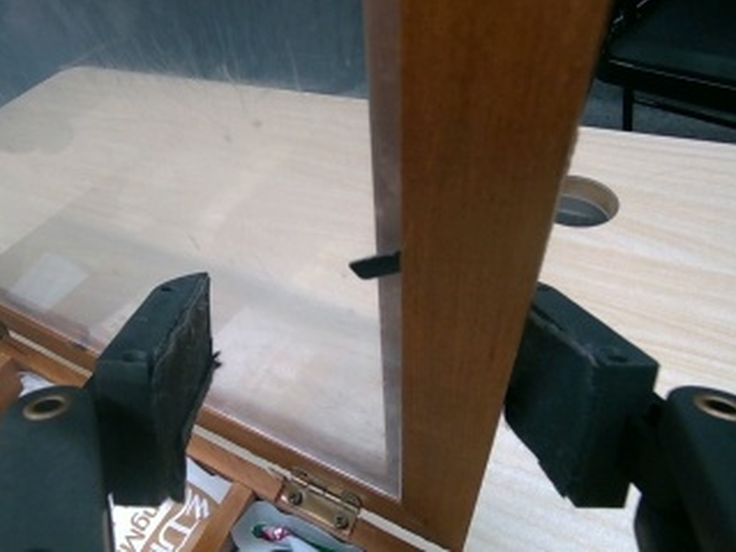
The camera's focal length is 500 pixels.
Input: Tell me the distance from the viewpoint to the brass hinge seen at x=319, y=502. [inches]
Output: 6.1
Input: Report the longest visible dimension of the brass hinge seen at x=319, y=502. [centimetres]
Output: 2.5
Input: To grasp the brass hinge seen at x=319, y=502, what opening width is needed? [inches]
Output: 0.4
